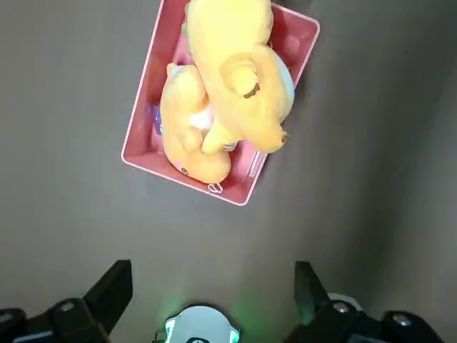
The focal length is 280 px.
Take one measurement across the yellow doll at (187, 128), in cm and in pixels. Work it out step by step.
Actual size ≈ 21.4 cm
Edges: (167, 70), (207, 183)
Apparent size = √((207 − 167)² + (183 − 70)²) = 120 px
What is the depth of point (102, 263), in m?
0.67
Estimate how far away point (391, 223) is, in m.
0.59
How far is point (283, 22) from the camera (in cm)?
44.3
